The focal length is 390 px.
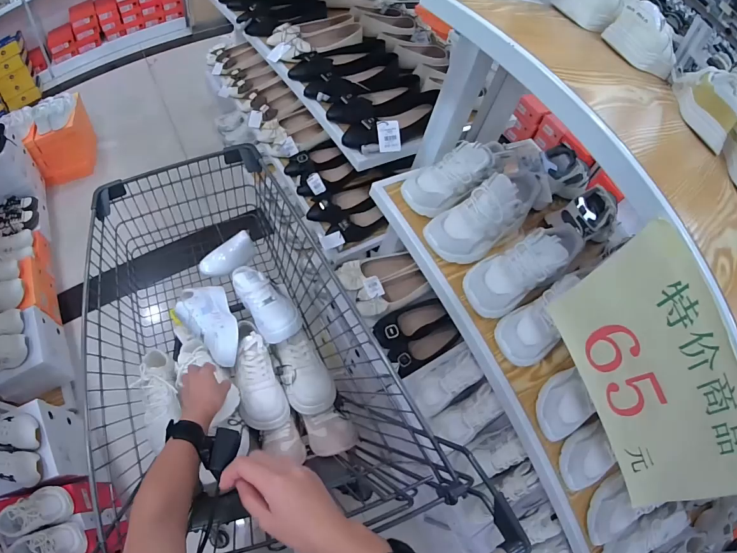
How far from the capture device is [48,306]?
103.5 cm

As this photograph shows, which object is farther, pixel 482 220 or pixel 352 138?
pixel 352 138

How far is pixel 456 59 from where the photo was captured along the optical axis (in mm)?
584

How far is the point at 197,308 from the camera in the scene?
752 millimetres

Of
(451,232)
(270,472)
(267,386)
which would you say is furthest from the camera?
(267,386)

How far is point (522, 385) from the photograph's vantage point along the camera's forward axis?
578mm

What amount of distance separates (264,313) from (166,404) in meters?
0.263

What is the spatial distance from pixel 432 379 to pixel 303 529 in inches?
23.41

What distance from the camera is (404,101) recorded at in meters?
0.774

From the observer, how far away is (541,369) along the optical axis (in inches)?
23.78

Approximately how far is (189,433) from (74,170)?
1.671m

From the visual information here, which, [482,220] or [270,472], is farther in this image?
[482,220]

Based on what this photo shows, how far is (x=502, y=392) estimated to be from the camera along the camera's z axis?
0.583m

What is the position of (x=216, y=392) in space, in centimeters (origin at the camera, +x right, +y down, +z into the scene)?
(-22.1, 17.2, 52.8)

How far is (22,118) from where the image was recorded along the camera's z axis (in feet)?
3.849

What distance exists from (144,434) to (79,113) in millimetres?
1578

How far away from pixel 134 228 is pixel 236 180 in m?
0.268

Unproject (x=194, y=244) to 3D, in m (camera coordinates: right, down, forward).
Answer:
(-0.718, -0.140, 1.514)

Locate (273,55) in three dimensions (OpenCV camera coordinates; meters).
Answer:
(-0.214, -0.551, 0.838)

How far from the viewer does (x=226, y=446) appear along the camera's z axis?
1.468ft

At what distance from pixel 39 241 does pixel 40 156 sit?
0.445 meters

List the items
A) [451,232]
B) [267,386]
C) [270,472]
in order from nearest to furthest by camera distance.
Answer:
[270,472] → [451,232] → [267,386]
